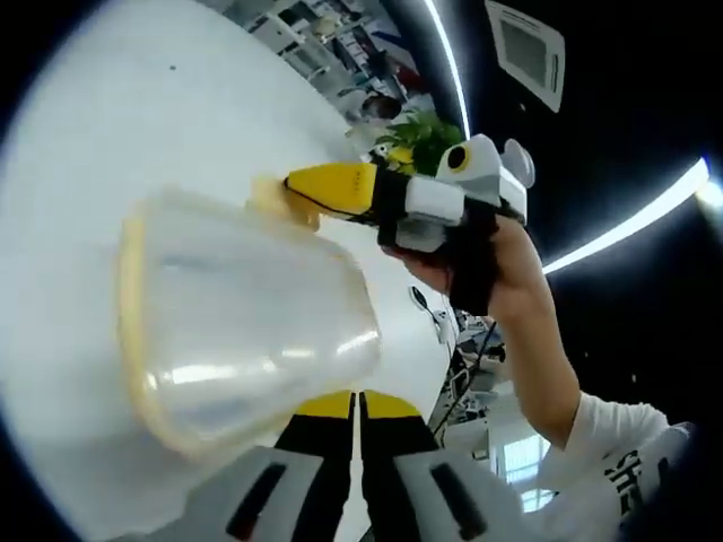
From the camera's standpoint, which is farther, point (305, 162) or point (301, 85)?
point (301, 85)

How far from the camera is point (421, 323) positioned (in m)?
0.653

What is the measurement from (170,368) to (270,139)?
13.00 inches

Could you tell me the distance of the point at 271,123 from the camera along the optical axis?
31.5cm

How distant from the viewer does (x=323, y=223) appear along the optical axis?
35.1cm

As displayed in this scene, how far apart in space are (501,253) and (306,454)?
6.41 inches

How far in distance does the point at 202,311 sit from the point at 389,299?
1.265ft

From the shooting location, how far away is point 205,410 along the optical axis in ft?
0.353

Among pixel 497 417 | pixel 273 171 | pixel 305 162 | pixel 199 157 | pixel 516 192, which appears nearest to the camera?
pixel 516 192

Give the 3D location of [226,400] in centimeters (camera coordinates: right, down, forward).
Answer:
(-8.5, 7.8, 12.2)

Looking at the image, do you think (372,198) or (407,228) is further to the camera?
(407,228)

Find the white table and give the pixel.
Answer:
(136, 124)

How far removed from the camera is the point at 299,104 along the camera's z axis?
479mm

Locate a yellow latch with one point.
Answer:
(276, 201)

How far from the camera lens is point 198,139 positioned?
6.67 inches

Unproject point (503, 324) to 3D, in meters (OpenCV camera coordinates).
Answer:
(0.114, 0.035, 0.159)

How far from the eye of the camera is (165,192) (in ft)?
0.420

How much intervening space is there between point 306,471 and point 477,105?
5.634 metres

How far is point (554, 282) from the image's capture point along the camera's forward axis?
9.380 ft
